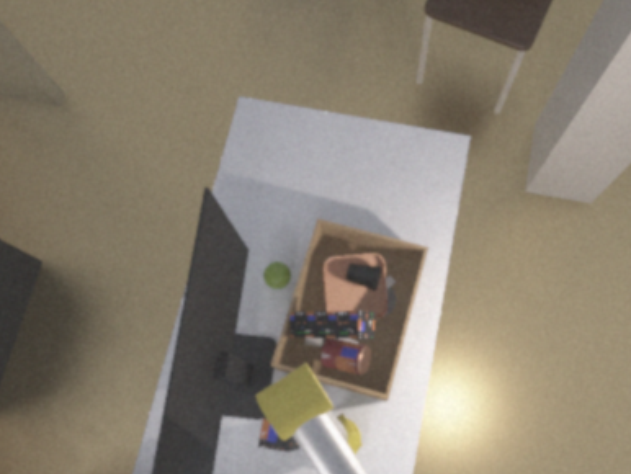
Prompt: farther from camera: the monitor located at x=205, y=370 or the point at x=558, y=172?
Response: The point at x=558, y=172

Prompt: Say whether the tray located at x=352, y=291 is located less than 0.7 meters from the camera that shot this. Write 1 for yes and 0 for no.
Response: 0

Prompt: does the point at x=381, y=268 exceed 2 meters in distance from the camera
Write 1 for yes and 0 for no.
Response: 0

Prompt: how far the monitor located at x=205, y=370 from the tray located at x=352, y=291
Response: About 0.48 meters

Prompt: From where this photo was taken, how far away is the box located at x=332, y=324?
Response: About 1.31 meters

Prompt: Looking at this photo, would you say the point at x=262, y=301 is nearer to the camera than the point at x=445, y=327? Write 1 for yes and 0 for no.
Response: 1

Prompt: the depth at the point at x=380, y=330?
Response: About 1.49 meters

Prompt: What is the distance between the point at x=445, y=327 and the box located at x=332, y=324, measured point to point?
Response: About 1.07 meters

